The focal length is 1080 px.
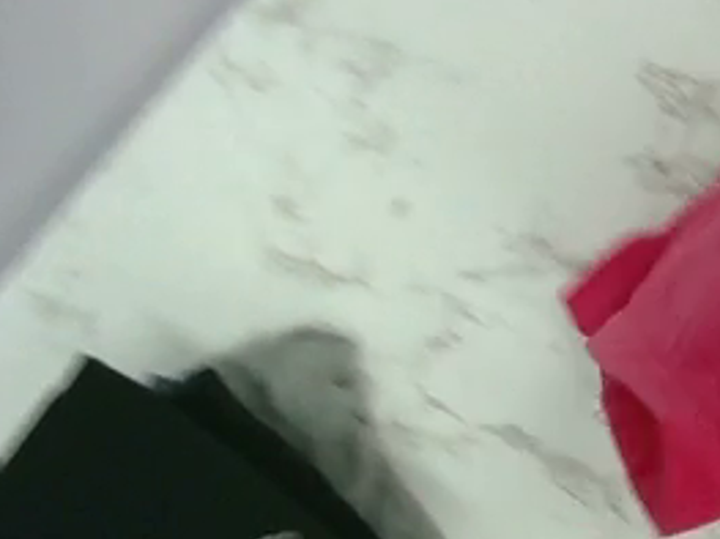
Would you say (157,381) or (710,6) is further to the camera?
(157,381)

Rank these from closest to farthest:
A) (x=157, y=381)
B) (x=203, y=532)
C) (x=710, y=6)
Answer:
(x=203, y=532) < (x=710, y=6) < (x=157, y=381)

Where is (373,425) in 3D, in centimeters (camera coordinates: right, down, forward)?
(0.8, 8.4, 58.3)

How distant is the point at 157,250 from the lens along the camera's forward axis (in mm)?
678

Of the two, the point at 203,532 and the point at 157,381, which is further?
the point at 157,381

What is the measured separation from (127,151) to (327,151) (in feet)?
0.456

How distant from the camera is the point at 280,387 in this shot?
1.894ft

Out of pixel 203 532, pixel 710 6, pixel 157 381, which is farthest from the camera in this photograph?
pixel 157 381

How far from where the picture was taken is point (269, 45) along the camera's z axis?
67.0 cm

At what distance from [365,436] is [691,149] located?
8.81 inches

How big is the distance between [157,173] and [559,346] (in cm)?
27.9

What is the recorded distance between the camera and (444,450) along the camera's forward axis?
0.560 m

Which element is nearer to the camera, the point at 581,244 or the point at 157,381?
the point at 581,244

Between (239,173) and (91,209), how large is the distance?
0.347 feet

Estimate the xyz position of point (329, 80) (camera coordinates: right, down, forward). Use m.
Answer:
(-0.014, -0.105, 0.644)

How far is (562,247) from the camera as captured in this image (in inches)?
21.76

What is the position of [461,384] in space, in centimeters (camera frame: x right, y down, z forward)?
(5.3, 6.0, 56.4)

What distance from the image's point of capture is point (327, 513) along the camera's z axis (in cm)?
49.2

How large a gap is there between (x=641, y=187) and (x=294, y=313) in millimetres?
208

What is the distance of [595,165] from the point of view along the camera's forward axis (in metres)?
0.554

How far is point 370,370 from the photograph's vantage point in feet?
1.939

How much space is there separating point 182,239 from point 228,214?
0.034 m

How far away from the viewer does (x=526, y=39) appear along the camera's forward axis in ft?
1.931
